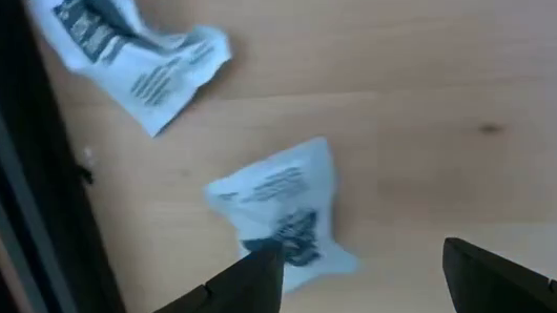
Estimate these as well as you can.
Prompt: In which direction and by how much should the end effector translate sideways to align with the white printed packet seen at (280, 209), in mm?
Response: left 26

